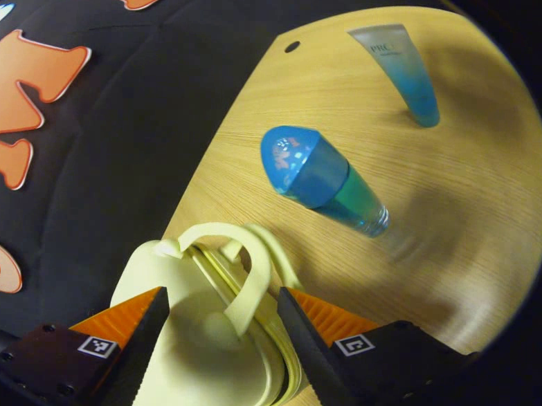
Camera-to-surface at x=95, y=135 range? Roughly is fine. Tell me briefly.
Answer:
About 34 centimeters from the camera.
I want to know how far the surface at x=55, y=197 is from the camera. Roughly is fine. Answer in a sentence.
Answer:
The depth is 32 centimeters.
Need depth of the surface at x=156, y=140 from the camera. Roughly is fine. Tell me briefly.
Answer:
46 centimeters.
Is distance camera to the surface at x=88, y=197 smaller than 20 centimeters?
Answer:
No.
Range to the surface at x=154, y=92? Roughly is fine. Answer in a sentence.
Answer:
I'd estimate 40 centimeters.
